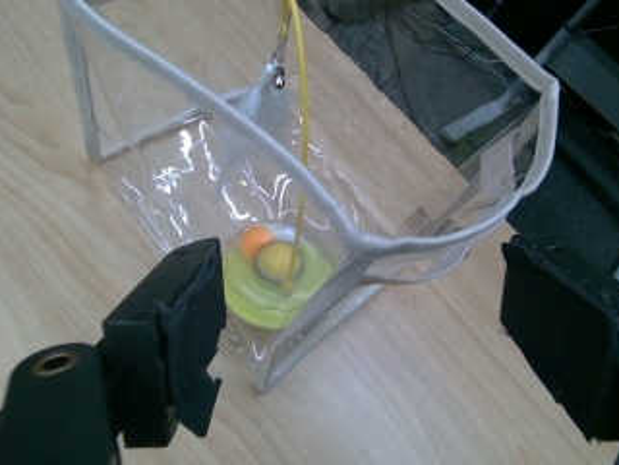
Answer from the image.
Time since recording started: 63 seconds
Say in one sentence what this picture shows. A clear plastic bag with pale edging sits open on a wooden surface between two dark gripper fingers, with a round yellow-green object inside it.
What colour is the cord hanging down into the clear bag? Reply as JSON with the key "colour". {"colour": "yellow"}
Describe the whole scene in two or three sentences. An open, see-through bag with light trim stands on a light wood-grain surface, holding a yellow-green round item with an orange spot and a yellow cord. Black gripper fingers reach in from the left and right edges. Past the edge of the surface, the background is dark, with some thin cables visible.
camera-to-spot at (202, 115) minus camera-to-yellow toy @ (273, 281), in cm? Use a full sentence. Seen from the camera, the spot at (202, 115) lies further off than the yellow toy @ (273, 281) by about 6.2 centimetres.
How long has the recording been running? 63 seconds
